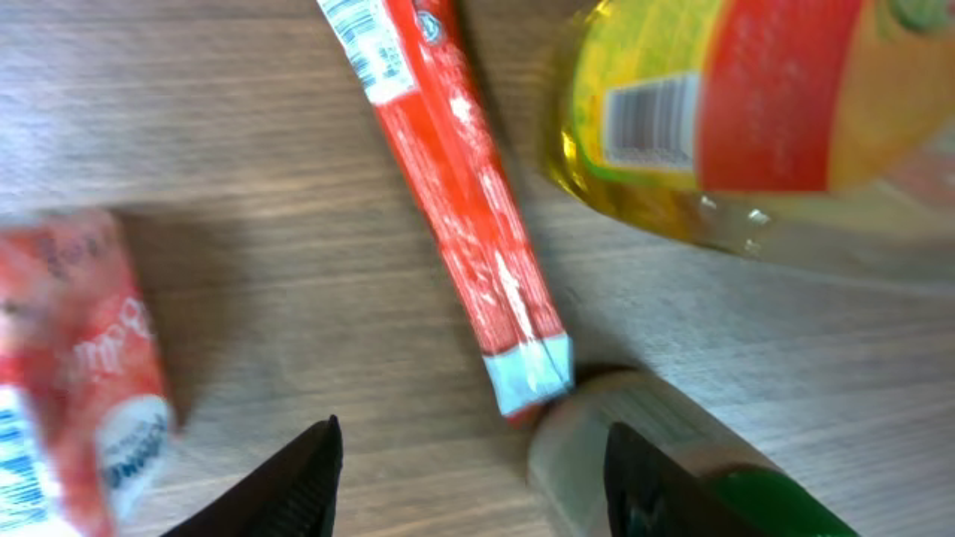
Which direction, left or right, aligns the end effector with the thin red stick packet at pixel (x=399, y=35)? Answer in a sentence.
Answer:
The thin red stick packet at pixel (x=399, y=35) is positioned to the gripper's left.
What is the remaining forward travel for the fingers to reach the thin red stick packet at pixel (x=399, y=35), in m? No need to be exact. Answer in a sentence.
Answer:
The approach depth from the fingertips to the thin red stick packet at pixel (x=399, y=35) is about 0.07 m.
